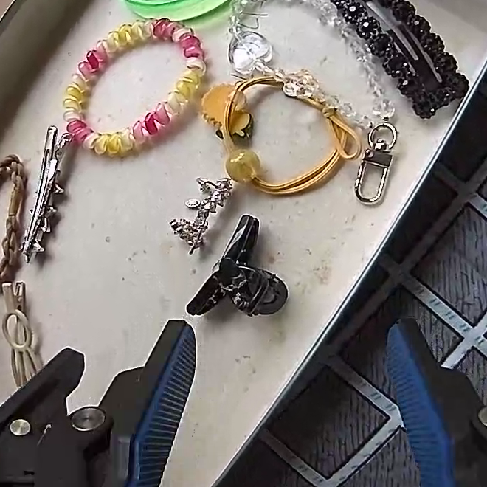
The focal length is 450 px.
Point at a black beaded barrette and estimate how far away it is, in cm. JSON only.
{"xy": [389, 25], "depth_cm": 17.9}
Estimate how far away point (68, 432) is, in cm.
6.9
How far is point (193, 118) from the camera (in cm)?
19.0
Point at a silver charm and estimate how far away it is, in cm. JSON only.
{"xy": [192, 231], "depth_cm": 18.1}
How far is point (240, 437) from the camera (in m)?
0.17
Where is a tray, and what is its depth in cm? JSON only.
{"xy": [114, 274], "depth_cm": 18.7}
